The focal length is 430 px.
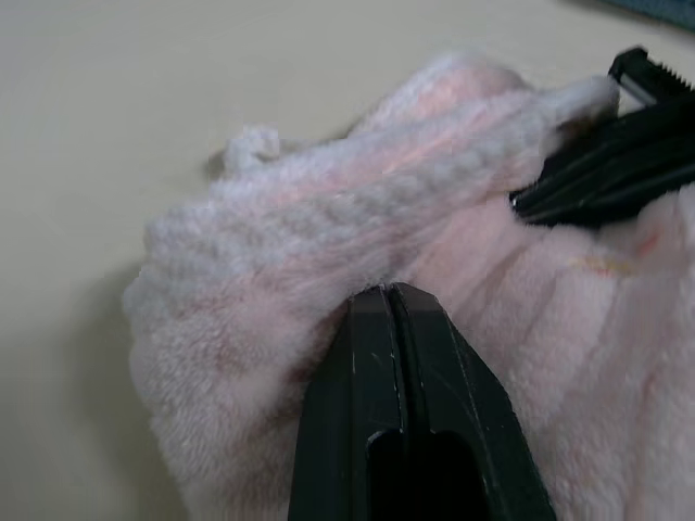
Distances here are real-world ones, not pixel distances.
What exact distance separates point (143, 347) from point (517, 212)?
93 millimetres

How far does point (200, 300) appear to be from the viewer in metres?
0.08

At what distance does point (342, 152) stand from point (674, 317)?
2.90 inches

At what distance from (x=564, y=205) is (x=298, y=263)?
72 mm

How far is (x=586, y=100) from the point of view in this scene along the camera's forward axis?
0.12m

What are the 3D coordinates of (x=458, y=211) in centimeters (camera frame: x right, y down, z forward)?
(2.7, -1.3, 10.5)

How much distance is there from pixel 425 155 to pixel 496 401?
6.3cm

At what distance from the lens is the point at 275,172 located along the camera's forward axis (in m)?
0.09

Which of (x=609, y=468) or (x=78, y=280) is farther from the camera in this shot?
(x=78, y=280)

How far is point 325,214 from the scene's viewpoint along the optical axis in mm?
86

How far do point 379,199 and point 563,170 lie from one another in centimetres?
5.6

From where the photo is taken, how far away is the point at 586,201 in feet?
0.35

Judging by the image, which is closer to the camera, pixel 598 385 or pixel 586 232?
pixel 598 385

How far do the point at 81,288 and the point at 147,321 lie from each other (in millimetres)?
29

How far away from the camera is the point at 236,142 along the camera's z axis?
0.424 ft

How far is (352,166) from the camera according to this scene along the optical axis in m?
0.10

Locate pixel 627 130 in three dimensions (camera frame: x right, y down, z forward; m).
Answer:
(0.074, -0.035, 0.113)

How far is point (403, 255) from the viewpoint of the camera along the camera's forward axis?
0.10 meters

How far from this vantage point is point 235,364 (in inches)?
2.95

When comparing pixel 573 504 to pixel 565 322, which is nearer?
pixel 573 504

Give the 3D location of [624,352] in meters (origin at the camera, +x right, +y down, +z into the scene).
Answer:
(0.050, 0.016, 0.077)
